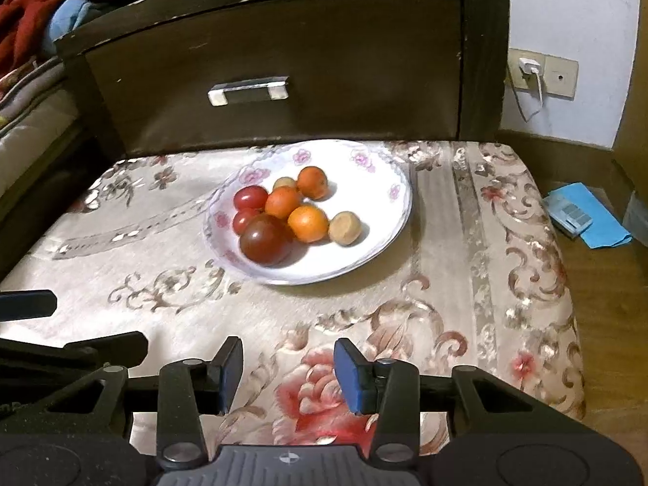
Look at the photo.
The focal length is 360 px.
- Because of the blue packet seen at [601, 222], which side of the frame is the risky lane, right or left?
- right
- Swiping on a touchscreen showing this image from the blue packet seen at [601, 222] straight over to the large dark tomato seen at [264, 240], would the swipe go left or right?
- left
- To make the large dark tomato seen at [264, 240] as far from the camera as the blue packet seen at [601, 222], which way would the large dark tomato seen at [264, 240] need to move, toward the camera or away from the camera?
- away from the camera
